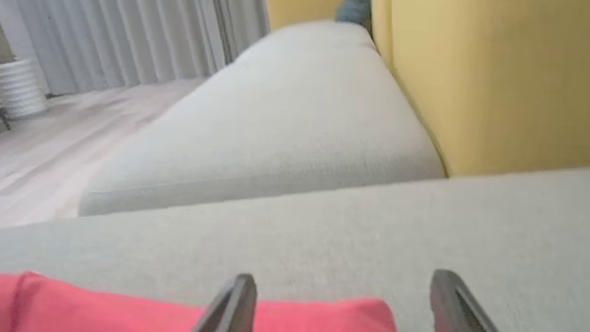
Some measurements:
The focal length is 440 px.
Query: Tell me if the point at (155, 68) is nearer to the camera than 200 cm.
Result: no
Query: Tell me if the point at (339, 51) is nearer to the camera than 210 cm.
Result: yes
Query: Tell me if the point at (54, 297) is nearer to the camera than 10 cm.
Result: no
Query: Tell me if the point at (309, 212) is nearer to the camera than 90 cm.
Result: yes
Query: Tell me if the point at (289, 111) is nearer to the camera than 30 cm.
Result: no
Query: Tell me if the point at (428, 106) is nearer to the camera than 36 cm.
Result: no
